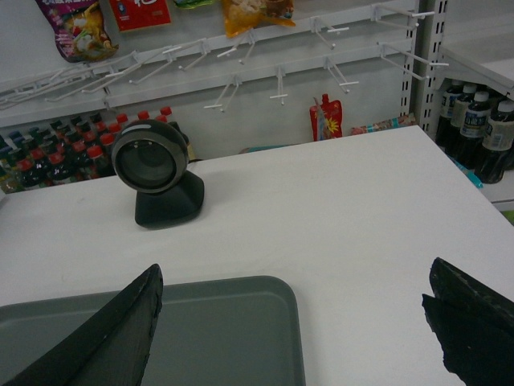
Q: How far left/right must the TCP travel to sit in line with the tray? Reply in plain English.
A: The side offset from the fingertips to the tray works out to 4.1 cm left.
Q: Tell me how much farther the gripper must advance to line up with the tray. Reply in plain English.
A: Along where the gripper points, the separation between its tips and the tray is 11.8 cm.
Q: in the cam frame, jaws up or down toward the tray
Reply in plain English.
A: In the wrist camera frame, the gripper points at the tray by going down.
